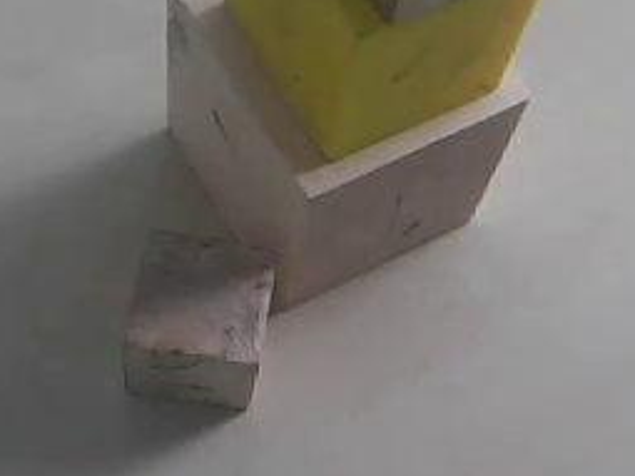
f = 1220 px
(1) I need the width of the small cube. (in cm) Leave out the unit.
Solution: 3.9
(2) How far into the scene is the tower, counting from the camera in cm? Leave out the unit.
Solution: 32.6
